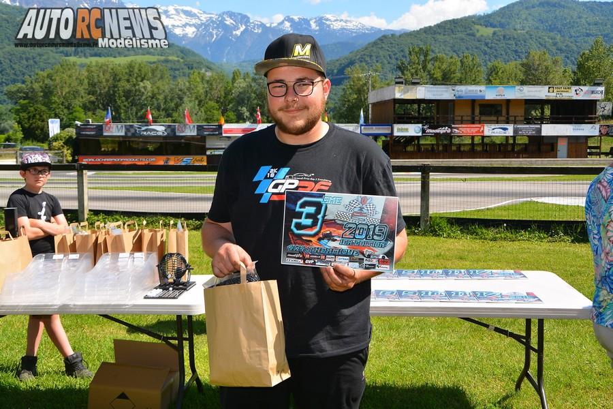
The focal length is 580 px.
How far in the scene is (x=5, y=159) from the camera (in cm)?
5075

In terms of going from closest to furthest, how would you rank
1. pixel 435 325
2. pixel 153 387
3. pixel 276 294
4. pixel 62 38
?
pixel 276 294 < pixel 153 387 < pixel 435 325 < pixel 62 38

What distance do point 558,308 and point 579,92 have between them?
5713cm

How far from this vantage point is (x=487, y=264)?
795 cm

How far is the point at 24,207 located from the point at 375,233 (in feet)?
11.6

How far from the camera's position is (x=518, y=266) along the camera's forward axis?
7.81 metres

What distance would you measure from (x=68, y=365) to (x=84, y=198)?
239 inches

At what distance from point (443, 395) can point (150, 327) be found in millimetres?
3012

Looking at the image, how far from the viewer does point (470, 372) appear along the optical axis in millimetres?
4676

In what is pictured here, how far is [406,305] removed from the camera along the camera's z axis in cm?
355

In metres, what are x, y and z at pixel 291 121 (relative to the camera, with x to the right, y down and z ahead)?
(-0.06, -0.33, 2.34)

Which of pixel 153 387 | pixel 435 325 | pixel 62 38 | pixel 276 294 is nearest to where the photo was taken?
pixel 276 294

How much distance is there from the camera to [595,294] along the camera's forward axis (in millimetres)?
2797

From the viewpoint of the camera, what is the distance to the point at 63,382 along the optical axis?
4.56 meters

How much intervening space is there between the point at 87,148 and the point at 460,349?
152ft

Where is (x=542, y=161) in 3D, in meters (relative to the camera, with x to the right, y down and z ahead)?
(17.28, -3.12, 42.44)

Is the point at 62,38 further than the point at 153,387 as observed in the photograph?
Yes

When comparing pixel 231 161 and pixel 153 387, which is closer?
pixel 231 161

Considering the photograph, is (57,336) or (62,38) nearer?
(57,336)

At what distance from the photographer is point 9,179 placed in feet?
50.7

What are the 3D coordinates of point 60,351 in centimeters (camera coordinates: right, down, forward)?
(-199, 119, 469)

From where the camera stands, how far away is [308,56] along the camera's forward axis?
7.68ft

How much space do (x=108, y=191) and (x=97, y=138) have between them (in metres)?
32.9
